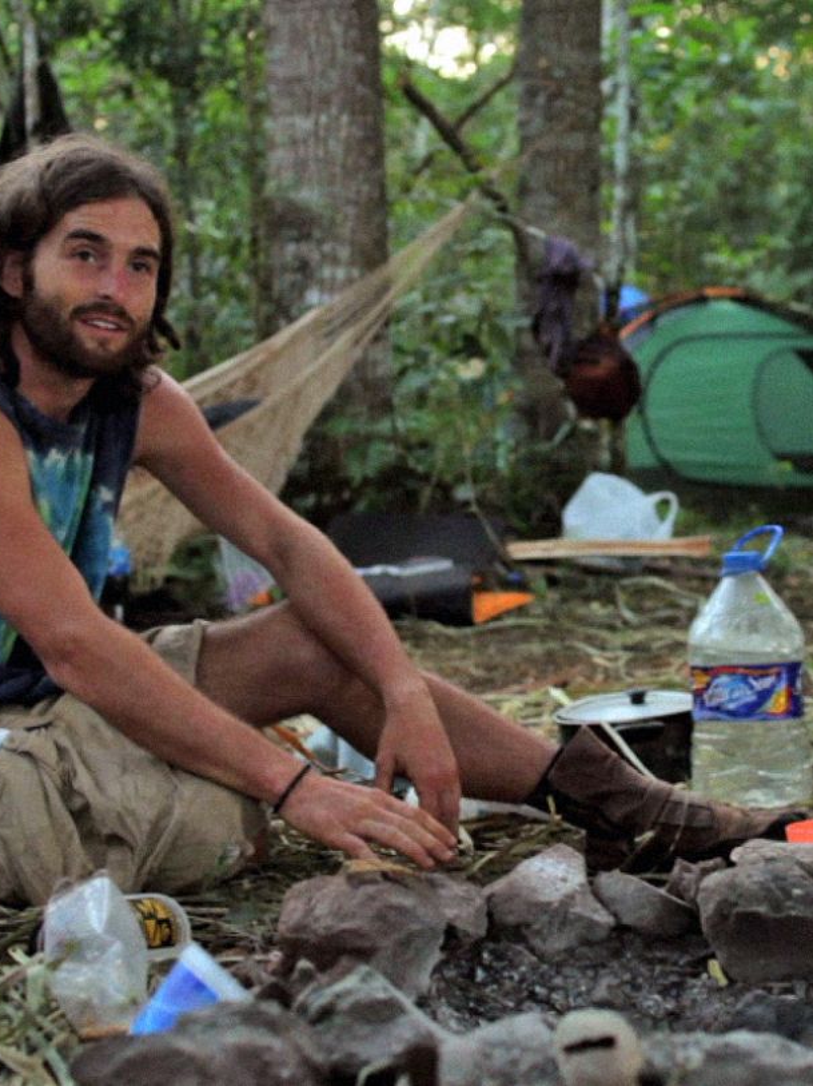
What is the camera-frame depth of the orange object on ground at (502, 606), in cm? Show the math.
Edge pixels: (471, 605), (533, 600)
Actual size across the view: about 18.5 cm
Size in pixels = sqrt((533 - 471)^2 + (605 - 600)^2) = 62 px
Focal length: about 1620 px
Distance from the camera = focal length * actual size / size in pixels = 1620 * 18.5 / 62 = 483.4 cm
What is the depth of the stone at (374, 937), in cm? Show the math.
Edge pixels: (274, 935), (445, 935)
Actual size across the view: about 19.7 cm
Size in pixels = 445 - 274 = 171 px
Distance from the camera = focal length * actual size / size in pixels = 1620 * 19.7 / 171 = 186.6 cm
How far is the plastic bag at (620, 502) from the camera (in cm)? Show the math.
Edge pixels: (563, 508), (679, 511)
Actual size across the view: about 38.9 cm
Size in pixels = sqrt((679 - 563)^2 + (511 - 508)^2) = 116 px
Distance from the camera = focal length * actual size / size in pixels = 1620 * 38.9 / 116 = 543.3 cm
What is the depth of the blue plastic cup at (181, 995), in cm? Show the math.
Edge pixels: (207, 951), (130, 1034)
Actual size across the view: about 11.3 cm
Size in pixels = sqrt((207 - 130)^2 + (1034 - 951)^2) = 113 px
Distance from the camera = focal length * actual size / size in pixels = 1620 * 11.3 / 113 = 162.0 cm
